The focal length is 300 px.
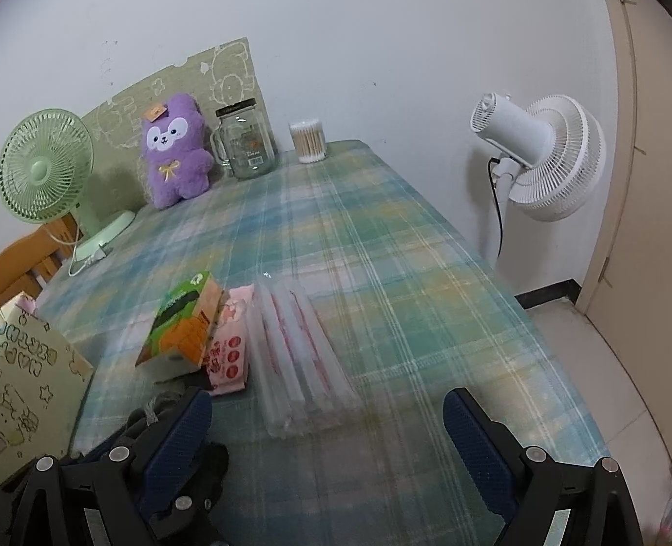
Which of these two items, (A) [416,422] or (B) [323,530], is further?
(A) [416,422]

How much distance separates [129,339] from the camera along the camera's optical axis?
215 millimetres

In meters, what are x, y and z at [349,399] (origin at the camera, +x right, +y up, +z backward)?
(0.007, -0.064, -0.142)

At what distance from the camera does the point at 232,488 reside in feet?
0.36

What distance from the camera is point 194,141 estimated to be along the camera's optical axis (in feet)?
1.56

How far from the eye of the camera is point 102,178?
0.52 metres

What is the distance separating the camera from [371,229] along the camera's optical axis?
0.27m

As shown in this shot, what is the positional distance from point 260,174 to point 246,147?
0.181 ft

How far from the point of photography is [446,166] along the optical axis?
0.66 m

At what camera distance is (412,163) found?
0.65 meters

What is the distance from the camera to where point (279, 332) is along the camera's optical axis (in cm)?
18.1

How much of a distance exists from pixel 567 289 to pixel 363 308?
4.173 ft

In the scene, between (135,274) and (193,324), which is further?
(135,274)

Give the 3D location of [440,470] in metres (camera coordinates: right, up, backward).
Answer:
(0.047, -0.084, -0.104)

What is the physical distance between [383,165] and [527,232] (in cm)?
67.5

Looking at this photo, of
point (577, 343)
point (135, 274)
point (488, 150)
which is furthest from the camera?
point (577, 343)

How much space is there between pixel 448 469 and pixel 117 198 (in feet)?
2.55

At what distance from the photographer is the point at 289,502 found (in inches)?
4.06

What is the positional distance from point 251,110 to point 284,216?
25.5 cm

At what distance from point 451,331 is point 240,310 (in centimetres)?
13.8

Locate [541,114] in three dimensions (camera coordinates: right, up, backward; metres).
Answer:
(0.426, 0.345, -0.454)

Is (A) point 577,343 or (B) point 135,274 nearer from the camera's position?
(B) point 135,274

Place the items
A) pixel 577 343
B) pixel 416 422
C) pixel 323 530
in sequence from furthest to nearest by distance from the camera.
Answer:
pixel 577 343, pixel 416 422, pixel 323 530
